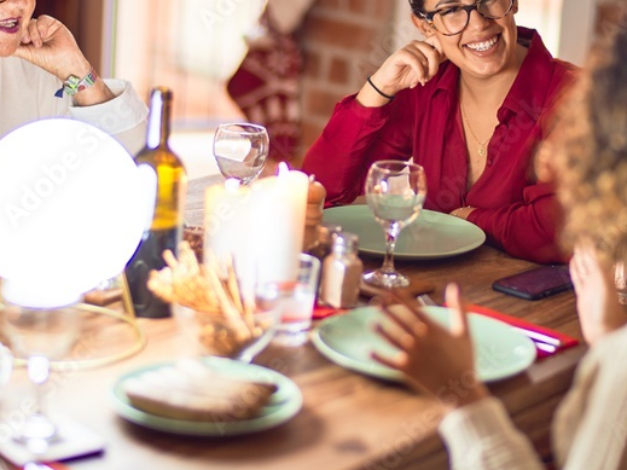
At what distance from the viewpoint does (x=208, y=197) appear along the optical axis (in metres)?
1.84

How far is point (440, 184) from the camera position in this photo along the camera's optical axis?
100 inches

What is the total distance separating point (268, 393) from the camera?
58.2 inches

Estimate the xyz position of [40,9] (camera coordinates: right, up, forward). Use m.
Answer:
(-0.87, 0.72, 4.26)

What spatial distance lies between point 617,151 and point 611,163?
0.02 meters

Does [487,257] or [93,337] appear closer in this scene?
[93,337]

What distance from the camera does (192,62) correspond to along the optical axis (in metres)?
5.40

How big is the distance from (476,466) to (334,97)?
266cm

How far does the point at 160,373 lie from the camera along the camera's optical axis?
60.5 inches

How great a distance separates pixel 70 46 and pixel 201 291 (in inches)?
35.4

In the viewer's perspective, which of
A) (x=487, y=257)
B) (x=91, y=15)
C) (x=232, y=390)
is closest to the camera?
(x=232, y=390)

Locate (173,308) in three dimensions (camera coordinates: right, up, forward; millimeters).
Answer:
(-184, -97, 1767)

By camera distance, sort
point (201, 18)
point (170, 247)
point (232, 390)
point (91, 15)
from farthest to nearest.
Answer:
point (201, 18) → point (91, 15) → point (170, 247) → point (232, 390)

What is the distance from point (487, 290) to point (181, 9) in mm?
3710

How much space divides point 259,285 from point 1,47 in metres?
0.98

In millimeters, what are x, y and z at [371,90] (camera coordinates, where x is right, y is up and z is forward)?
(111, 277, 2553)

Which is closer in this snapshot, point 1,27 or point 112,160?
point 112,160

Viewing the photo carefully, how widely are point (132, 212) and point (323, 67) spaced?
226cm

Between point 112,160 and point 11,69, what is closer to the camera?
point 112,160

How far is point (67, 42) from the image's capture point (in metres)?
2.42

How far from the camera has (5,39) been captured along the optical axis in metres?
2.32

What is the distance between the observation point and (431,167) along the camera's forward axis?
2.57 metres

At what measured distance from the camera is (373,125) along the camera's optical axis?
254cm
